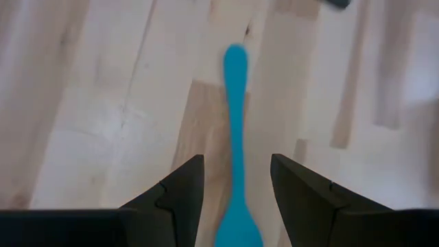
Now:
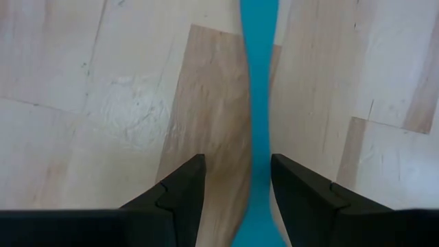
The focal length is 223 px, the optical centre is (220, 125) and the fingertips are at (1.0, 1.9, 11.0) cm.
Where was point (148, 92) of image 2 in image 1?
[163, 123]
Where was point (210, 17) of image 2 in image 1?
[204, 74]
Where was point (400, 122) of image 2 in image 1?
[328, 142]
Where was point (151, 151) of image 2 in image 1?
[164, 164]
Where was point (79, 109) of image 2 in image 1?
[115, 135]
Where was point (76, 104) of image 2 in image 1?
[113, 132]
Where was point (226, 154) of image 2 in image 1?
[215, 165]
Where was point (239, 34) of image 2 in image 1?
[222, 85]
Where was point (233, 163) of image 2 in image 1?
[219, 172]
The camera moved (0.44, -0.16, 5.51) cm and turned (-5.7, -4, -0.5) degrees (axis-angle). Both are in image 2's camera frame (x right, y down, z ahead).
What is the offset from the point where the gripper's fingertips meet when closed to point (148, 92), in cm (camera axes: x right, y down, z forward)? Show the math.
Match in image 1: (163, 123)
Lens distortion: small
Corrected for the turn = (163, 123) rotated by (5.7, 4, 0.5) degrees = (179, 100)
Disparity in x = 179 - 148 = 31 px
Pixels from centre = 179 - 220 = -41 px
Depth = (focal length · move right - pixels from centre · move ahead) / disparity = (223 · 0.44 - (-41) · 5.51) / 31 = (98.12 - (-225.91)) / 31 = 324.03 / 31 = 10.5 cm
Right of the camera = (x - centre x) · depth / focal length = (148 - 220) · 10.5 / 223 = -3.4 cm
Down from the camera = (y - centre y) · depth / focal length = (92 - 125) · 10.5 / 223 = -1.6 cm
Offset = (right, down, depth) - fingertips = (-3.4, -1.6, 10.5) - (1.0, 1.9, 11.0) = (-4.4, -3.5, -0.5) cm
Between the fingers? no
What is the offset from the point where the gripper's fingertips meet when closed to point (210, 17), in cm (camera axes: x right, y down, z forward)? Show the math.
Match in image 1: (204, 74)
Lens distortion: small
Corrected for the turn = (204, 74) rotated by (5.7, 4, 0.5) degrees = (220, 50)
Disparity in y = 50 - 17 = 33 px
Pixels from centre = 50 - 125 = -75 px
Depth = (focal length · move down - pixels from centre · move ahead) / disparity = (223 · (-0.16) - (-75) · 5.51) / 33 = (-35.68 - (-413.25)) / 33 = 377.57 / 33 = 11.4 cm
Right of the camera = (x - centre x) · depth / focal length = (210 - 220) · 11.4 / 223 = -0.5 cm
Down from the camera = (y - centre y) · depth / focal length = (17 - 125) · 11.4 / 223 = -5.5 cm
Offset = (right, down, depth) - fingertips = (-0.5, -5.5, 11.4) - (1.0, 1.9, 11.0) = (-1.5, -7.4, 0.4) cm
Between the fingers? no
